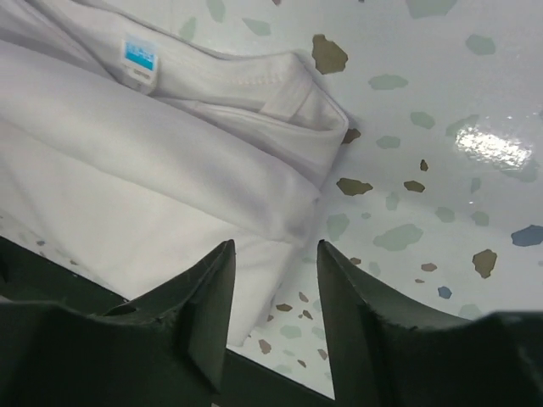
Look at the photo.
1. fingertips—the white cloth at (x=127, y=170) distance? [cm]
8.9 cm
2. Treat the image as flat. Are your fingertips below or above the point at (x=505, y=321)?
above
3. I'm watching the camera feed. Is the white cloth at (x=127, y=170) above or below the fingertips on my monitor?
above
